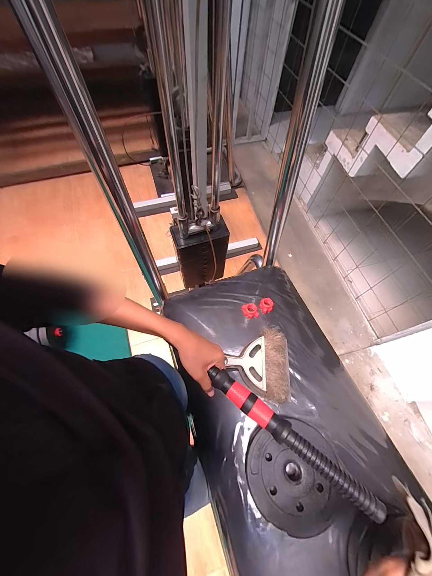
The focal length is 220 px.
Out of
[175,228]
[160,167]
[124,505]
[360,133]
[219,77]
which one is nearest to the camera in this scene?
[124,505]

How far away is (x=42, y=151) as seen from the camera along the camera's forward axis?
1902mm

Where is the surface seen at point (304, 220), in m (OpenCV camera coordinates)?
(0.632, -0.486, 1.591)

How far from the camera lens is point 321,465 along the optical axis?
0.299 m

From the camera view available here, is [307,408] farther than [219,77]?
No

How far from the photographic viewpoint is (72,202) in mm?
1696

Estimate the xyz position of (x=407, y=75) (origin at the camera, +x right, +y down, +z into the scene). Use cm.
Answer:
(86.1, -95.6, 99.8)

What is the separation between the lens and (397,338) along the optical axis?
107.3cm

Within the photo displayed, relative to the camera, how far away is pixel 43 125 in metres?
1.780

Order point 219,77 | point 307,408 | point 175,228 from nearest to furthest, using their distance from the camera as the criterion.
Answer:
point 307,408 < point 175,228 < point 219,77

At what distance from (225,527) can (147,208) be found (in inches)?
64.28

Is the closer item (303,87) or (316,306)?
(303,87)

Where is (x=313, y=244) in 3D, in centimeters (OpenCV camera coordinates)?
(65.8, -29.7, 150.2)

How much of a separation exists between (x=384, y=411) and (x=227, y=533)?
99.0 cm

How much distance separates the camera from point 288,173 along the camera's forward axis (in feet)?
1.957

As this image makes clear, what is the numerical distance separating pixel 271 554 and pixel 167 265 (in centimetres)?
126.6

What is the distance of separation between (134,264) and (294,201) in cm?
120.2

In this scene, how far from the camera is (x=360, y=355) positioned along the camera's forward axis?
1162mm

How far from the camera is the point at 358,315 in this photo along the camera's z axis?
4.342 feet

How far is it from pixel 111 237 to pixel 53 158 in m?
0.919

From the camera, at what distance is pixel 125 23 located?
116.8 centimetres

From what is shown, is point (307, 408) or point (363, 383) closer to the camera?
point (307, 408)

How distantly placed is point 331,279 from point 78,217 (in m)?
1.828
